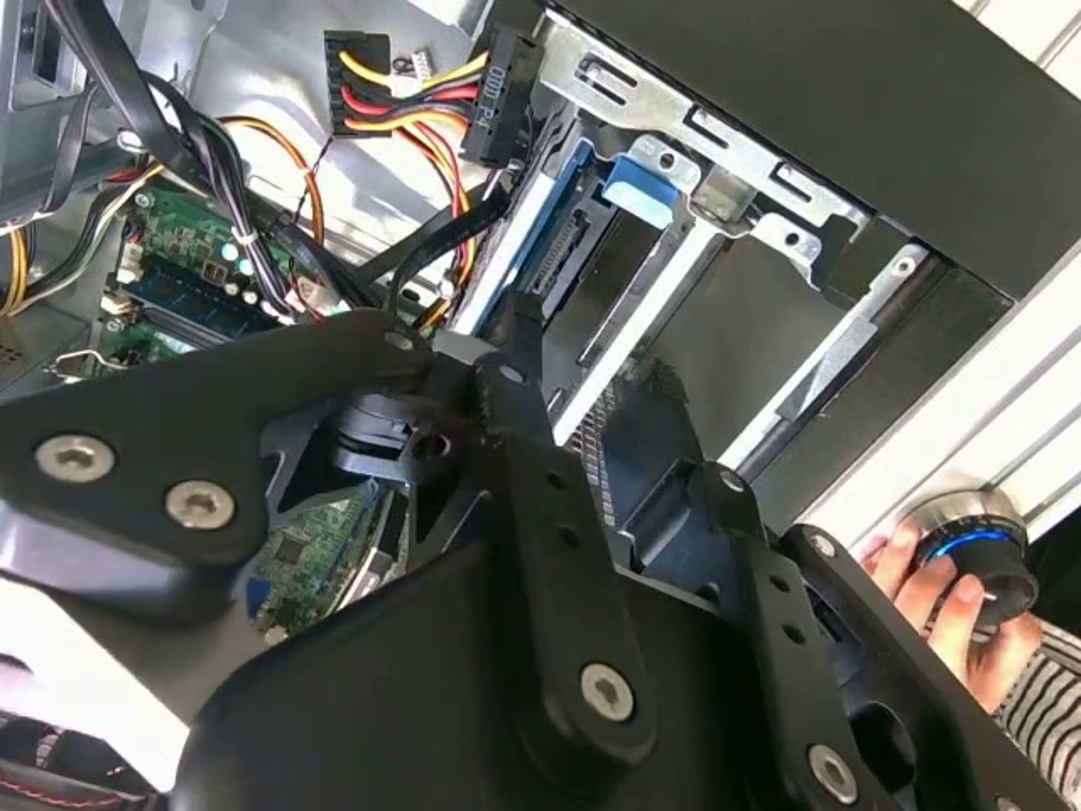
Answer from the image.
> Okay, and how long is the black connector at <500, 110>?
approximately 24 millimetres
